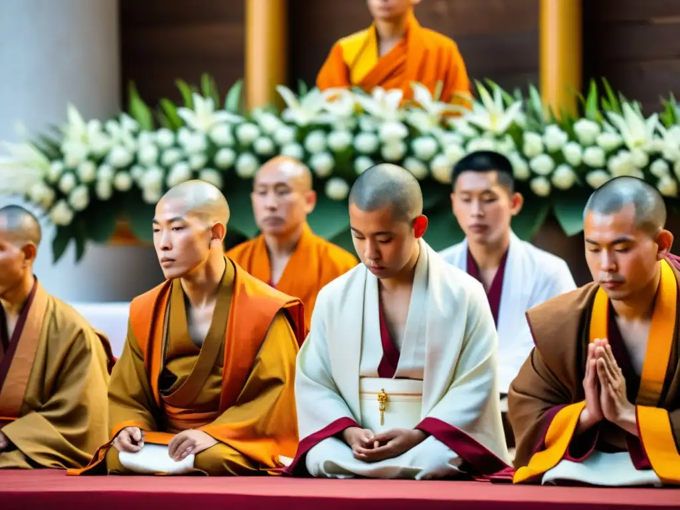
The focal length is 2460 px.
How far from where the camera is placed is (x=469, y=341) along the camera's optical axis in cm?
804

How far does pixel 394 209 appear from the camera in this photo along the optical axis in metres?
7.92

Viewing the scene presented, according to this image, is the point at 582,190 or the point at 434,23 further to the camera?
the point at 434,23

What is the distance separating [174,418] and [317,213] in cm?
279

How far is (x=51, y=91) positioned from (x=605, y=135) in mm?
4399

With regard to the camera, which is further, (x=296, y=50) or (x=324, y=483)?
(x=296, y=50)

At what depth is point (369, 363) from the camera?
8039 mm

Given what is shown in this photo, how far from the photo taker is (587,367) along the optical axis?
709 centimetres

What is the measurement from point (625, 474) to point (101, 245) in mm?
6646

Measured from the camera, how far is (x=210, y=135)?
37.6 ft

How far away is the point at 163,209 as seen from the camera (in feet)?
28.1

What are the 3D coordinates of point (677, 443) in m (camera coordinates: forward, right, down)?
(7.04, 0.96, 0.54)

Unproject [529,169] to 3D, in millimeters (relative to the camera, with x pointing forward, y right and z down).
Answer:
(10797, 831, -374)

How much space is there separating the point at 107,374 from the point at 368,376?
74.3 inches

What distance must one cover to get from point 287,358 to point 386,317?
22.7 inches

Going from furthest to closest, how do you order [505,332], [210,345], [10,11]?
[10,11] > [505,332] > [210,345]

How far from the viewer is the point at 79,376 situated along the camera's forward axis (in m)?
9.34

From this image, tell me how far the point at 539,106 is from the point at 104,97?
13.1 ft

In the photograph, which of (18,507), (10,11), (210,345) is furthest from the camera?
(10,11)

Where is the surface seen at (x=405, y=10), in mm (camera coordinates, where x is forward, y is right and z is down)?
(13016, 346, -1290)

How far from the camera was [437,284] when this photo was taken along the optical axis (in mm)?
8141

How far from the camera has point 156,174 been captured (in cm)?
1136

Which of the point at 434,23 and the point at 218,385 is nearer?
the point at 218,385
